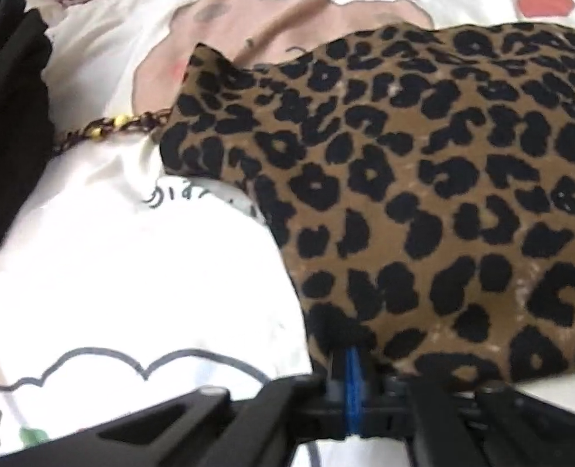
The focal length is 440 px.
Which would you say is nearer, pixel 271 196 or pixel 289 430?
pixel 289 430

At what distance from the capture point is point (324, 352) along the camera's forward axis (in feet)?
0.488

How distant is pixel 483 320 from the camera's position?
147 millimetres

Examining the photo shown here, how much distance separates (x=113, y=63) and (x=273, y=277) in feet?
0.748

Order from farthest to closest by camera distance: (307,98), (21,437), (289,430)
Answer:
(307,98) > (21,437) > (289,430)

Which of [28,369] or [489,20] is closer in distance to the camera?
[28,369]

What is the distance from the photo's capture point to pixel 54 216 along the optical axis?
0.230m

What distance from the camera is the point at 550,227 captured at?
14.9 centimetres

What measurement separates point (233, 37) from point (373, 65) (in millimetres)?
125

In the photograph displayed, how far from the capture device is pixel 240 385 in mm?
162

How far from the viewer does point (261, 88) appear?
24.4cm

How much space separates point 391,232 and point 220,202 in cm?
8.8

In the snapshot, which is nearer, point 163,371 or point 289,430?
point 289,430

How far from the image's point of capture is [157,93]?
0.883 ft

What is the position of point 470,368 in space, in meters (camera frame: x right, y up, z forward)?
(0.064, -0.048, 0.140)

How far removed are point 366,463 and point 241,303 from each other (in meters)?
0.082

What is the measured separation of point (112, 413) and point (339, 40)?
0.735 ft

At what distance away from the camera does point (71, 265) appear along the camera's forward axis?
211 millimetres

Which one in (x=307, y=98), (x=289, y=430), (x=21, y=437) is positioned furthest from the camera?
(x=307, y=98)

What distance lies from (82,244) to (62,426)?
0.311 feet

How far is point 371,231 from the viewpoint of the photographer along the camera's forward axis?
167 mm

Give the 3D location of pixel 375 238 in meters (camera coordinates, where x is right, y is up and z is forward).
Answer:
(0.034, -0.002, 0.165)

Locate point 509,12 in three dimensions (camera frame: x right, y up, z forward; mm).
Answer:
(166, 175, 276)
